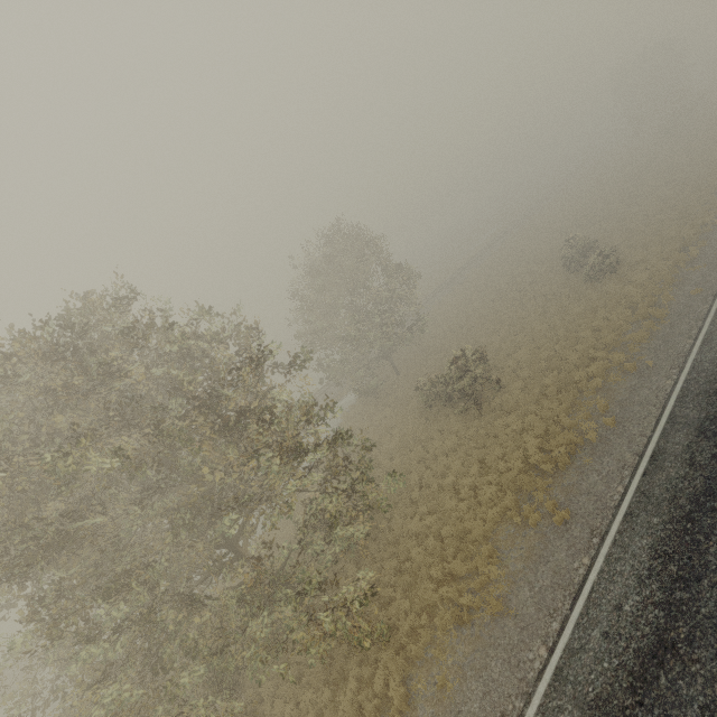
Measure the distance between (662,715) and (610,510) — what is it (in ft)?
17.8

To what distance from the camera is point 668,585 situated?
936 centimetres

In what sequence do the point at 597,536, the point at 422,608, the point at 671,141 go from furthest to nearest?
the point at 671,141
the point at 422,608
the point at 597,536

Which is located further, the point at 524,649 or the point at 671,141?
the point at 671,141

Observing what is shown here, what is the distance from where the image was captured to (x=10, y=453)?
845 centimetres

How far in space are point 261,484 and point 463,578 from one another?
26.6ft

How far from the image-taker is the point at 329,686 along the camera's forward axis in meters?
12.6

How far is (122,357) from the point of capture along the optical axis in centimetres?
1014

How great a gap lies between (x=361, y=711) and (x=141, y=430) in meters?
11.2

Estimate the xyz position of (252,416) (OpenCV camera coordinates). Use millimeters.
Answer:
(-3285, 1790, 11125)

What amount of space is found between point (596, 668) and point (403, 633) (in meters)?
5.90

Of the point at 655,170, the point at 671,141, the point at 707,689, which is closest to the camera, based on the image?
the point at 707,689

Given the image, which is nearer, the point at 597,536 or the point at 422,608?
the point at 597,536

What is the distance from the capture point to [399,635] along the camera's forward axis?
1239 centimetres

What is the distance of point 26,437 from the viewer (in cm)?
860

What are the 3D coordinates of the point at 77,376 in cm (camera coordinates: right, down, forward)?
(-703, 46, 898)

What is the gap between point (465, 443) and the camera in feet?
62.1

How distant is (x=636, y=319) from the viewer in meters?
19.8
